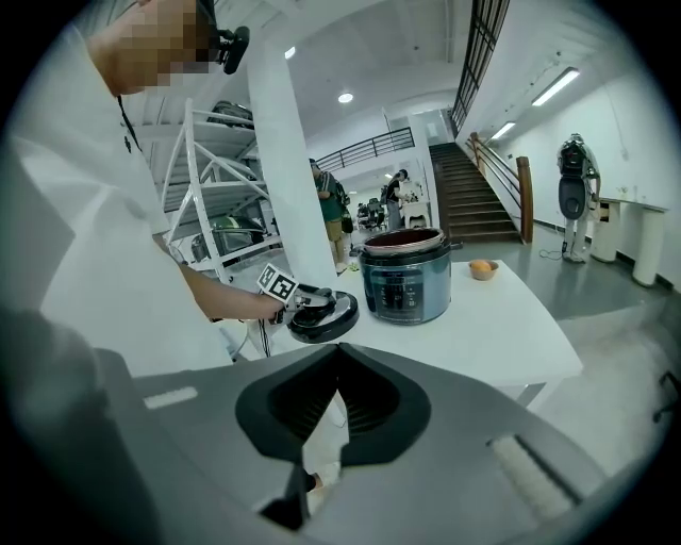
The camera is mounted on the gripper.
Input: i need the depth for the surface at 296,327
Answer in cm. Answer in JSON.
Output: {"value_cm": 43.1}
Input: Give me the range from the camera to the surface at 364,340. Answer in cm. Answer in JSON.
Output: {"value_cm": 39.8}
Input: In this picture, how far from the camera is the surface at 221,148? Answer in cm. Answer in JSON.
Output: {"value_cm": 92.0}
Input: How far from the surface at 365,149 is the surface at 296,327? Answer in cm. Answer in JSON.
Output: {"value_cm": 710.9}
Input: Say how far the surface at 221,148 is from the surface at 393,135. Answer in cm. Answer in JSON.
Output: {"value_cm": 644.8}
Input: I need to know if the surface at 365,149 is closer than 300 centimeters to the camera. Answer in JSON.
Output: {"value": false}
